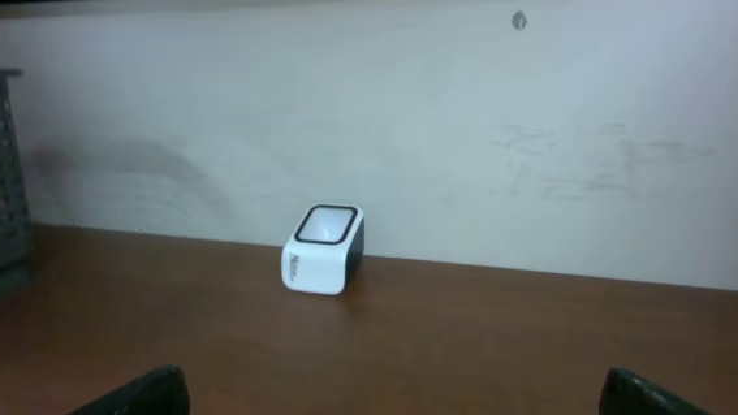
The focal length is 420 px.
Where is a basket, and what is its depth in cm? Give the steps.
Location: (3, 207)
Edge pixels: (5, 70), (5, 290)
Size in pixels = 290 − 70 = 220 px
Actual size ≈ 29.4 cm
Depth = focal length × actual size / size in pixels = 420 × 29.4 / 220 = 56.1 cm
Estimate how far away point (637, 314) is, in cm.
52.7
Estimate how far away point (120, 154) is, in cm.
74.5
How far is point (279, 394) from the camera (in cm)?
39.5
